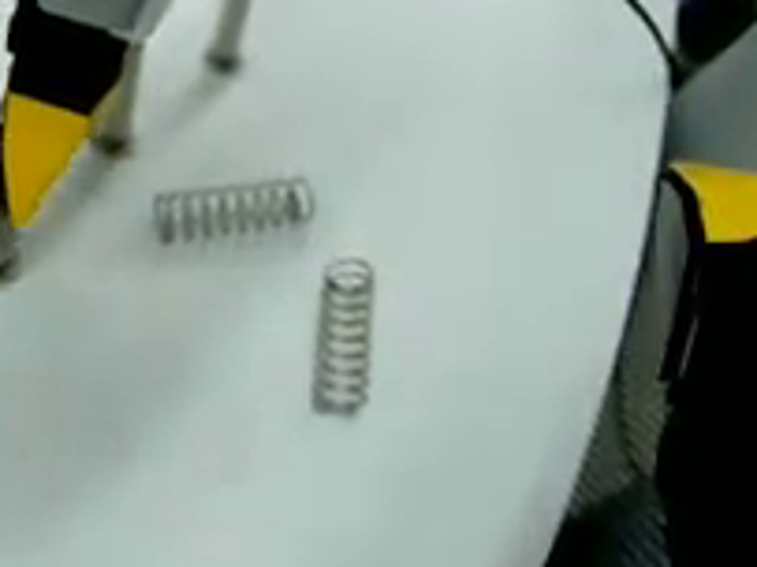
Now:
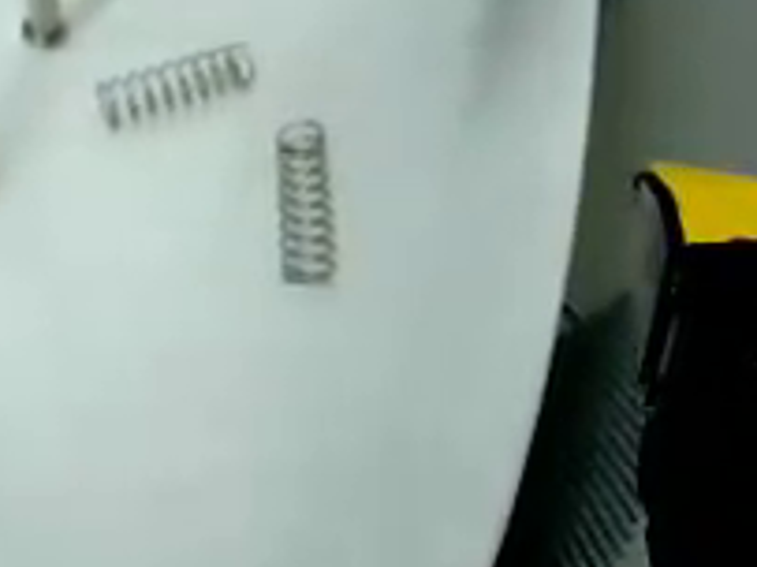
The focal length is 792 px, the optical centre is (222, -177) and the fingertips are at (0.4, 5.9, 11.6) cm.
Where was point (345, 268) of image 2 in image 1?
[375, 404]
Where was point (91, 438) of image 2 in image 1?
[93, 525]
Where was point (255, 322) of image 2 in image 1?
[280, 444]
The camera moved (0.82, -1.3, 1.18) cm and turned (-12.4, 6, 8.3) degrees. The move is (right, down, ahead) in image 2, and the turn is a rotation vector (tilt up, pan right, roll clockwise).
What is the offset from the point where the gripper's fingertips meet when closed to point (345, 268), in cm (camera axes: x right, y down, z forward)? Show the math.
Match in image 1: (375, 404)
Lens distortion: too large to triangulate
Depth by eye ≈ 20.7 cm
Right of the camera ≈ 3.7 cm
Down from the camera ≈ 13.2 cm
From the fingertips = (right, down, depth) - fingertips = (3.7, 13.2, 20.7) - (0.4, 5.9, 11.6) = (3.3, 7.3, 9.1) cm
Between the fingers? no
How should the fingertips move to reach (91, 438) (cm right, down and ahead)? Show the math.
Match in image 1: (93, 525)
Lens distortion: too large to triangulate
Depth by eye ≈ 15.5 cm
Right of the camera ≈ -3.3 cm
Down from the camera ≈ 15.7 cm
From the fingertips = (right, down, depth) - fingertips = (-3.3, 15.7, 15.5) - (0.4, 5.9, 11.6) = (-3.7, 9.8, 3.9) cm
Between the fingers? no
